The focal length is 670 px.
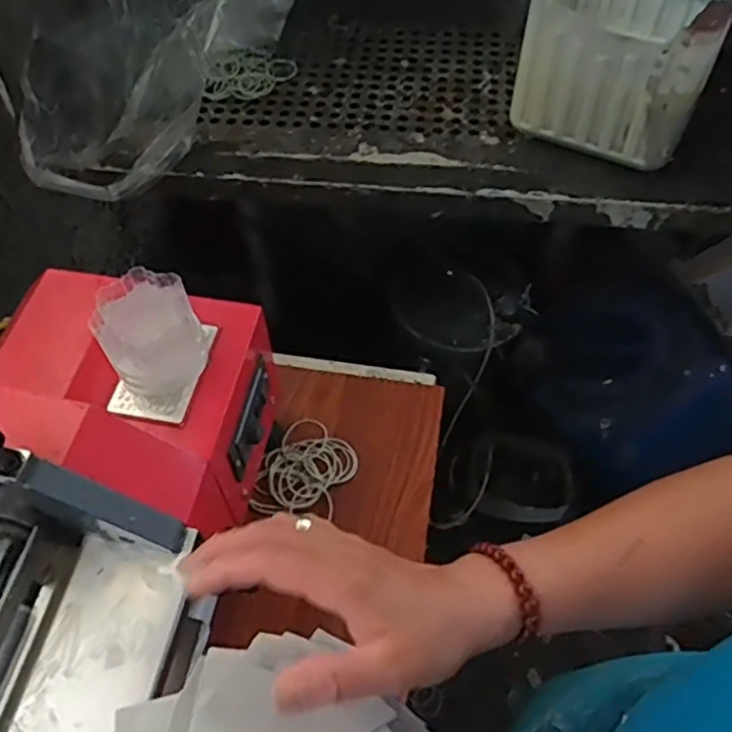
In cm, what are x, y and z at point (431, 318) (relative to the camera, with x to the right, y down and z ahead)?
(11.9, -8.9, 125.5)

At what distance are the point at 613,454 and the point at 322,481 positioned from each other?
0.67 metres

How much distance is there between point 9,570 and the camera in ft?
1.43

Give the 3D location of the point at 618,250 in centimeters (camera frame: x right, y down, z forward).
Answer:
(44.6, -20.7, 121.7)

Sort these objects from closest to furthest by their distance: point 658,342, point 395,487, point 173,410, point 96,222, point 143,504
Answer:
point 143,504
point 173,410
point 395,487
point 658,342
point 96,222

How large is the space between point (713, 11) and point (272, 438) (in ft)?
1.92

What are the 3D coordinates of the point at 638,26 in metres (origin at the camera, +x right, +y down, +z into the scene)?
(0.318, -0.398, 0.792)

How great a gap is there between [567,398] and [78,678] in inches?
35.25

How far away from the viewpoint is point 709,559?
1.240 feet

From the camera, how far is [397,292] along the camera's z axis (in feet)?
4.15

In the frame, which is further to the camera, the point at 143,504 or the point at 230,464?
the point at 230,464

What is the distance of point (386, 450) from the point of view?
71.4 centimetres

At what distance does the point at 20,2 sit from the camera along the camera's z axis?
0.74 meters

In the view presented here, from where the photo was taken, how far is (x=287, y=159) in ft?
2.73

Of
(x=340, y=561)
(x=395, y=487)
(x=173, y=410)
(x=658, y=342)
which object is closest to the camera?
(x=340, y=561)

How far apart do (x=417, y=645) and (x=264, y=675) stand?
98 millimetres

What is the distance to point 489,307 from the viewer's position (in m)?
1.24

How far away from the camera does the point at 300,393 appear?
755 mm

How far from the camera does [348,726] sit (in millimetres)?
366

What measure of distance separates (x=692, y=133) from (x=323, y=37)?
57.5 centimetres

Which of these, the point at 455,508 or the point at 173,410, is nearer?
the point at 173,410

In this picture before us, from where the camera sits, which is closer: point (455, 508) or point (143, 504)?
point (143, 504)

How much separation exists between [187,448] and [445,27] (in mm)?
803
